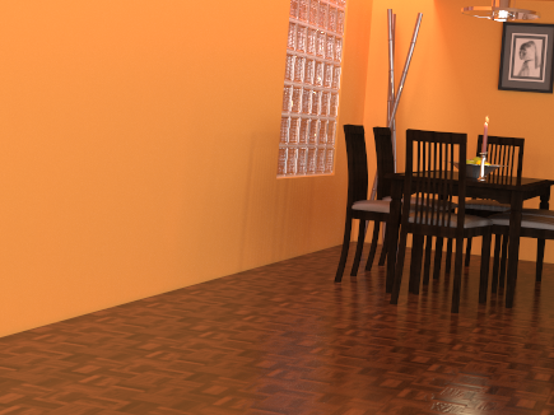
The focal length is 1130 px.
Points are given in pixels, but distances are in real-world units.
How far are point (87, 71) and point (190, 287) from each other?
4.58ft

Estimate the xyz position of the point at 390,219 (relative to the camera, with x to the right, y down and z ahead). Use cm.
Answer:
(55, 6, 547)

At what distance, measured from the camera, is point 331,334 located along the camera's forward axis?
4.33 meters

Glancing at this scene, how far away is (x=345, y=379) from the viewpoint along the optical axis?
358cm

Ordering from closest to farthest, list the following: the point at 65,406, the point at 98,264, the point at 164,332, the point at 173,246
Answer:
the point at 65,406 < the point at 164,332 < the point at 98,264 < the point at 173,246

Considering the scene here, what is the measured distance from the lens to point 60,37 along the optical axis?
397cm

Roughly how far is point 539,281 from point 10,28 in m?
3.71

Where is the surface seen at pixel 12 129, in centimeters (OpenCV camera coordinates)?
(-87, -26, 375)

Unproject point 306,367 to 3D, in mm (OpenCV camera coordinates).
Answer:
(97, 517, 3723)

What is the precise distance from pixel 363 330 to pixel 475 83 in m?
3.44

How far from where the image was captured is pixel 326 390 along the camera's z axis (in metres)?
3.43

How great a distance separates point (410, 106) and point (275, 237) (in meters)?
1.83

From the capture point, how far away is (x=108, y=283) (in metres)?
4.51

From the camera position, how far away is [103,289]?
448cm

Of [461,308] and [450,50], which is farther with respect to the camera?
[450,50]

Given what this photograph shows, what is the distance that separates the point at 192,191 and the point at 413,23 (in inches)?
118

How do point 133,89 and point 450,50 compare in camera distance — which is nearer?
point 133,89

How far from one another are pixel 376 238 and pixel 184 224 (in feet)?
4.90

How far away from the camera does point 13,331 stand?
390cm

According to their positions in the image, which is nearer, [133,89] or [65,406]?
[65,406]

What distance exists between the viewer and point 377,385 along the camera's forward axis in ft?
11.6

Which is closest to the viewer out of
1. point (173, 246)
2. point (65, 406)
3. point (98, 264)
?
point (65, 406)

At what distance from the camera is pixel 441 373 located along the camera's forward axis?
3.78 meters
